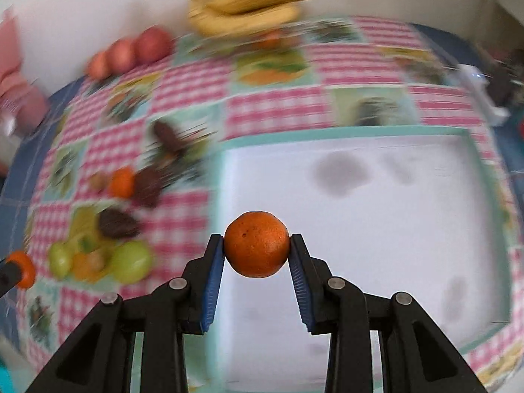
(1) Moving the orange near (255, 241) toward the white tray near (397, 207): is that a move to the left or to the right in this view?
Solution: right
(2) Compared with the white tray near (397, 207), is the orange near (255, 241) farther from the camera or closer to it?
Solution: closer
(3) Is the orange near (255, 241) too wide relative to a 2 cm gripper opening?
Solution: Yes
